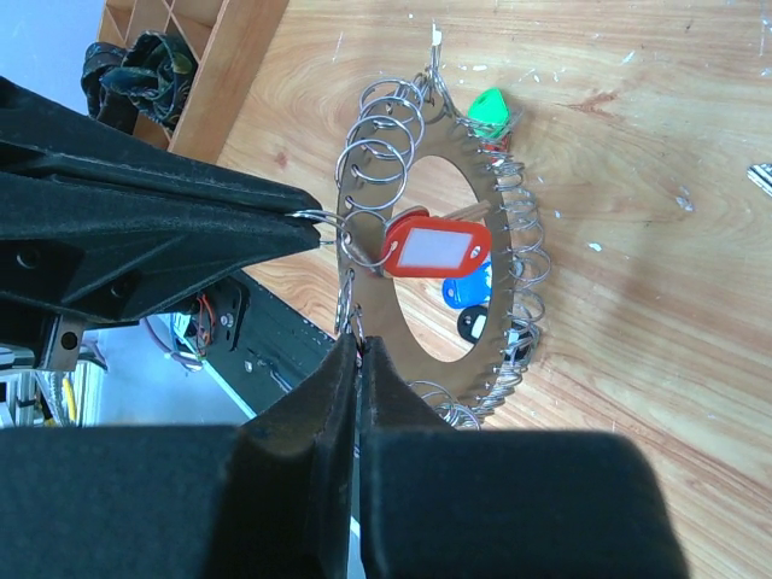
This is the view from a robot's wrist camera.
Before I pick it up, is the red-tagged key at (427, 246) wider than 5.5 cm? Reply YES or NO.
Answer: NO
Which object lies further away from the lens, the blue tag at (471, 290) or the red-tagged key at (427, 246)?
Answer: the blue tag
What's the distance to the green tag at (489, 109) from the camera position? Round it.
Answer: about 26 cm
